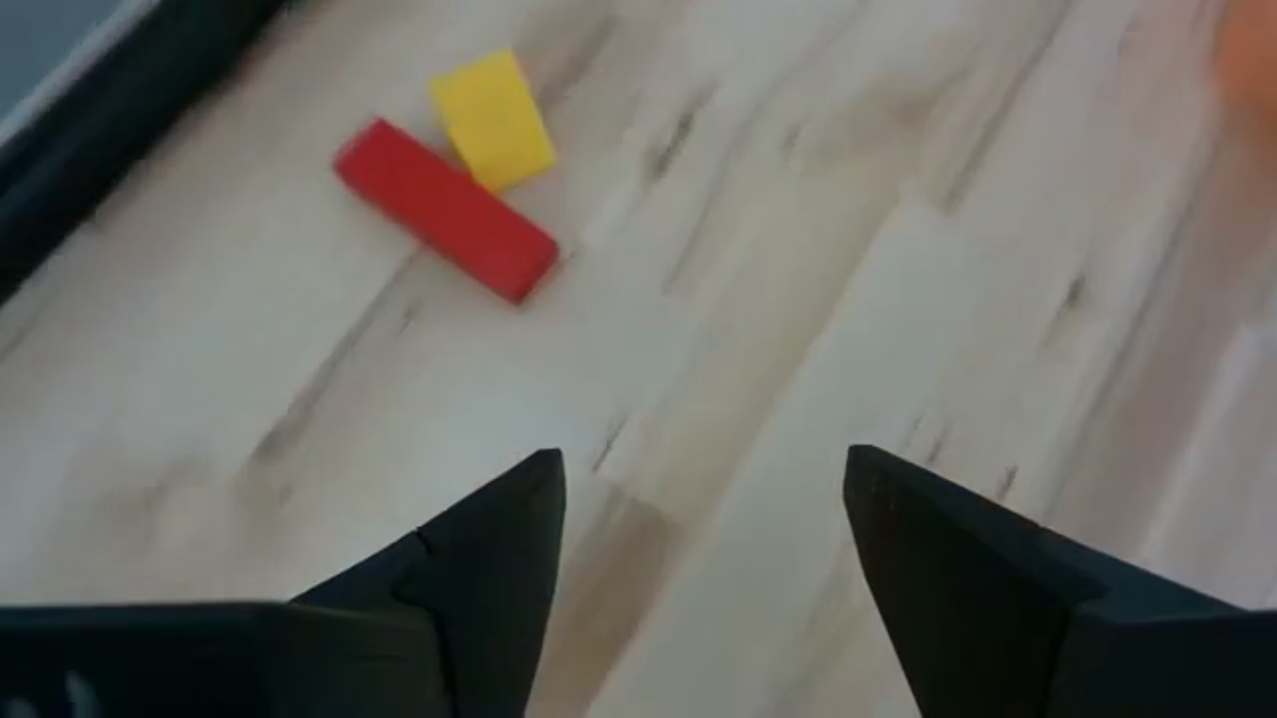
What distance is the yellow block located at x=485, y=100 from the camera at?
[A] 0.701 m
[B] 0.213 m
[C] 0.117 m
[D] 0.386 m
B
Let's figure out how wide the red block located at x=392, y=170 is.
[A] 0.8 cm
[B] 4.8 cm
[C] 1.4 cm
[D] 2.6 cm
D
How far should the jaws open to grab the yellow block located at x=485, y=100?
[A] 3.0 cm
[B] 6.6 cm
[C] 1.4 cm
A
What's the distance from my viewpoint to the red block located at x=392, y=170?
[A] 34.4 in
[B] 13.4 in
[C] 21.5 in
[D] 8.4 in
D
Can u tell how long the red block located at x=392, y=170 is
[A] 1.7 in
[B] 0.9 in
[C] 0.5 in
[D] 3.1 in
D
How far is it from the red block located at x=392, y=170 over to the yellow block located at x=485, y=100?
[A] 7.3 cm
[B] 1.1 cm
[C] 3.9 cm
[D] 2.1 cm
C
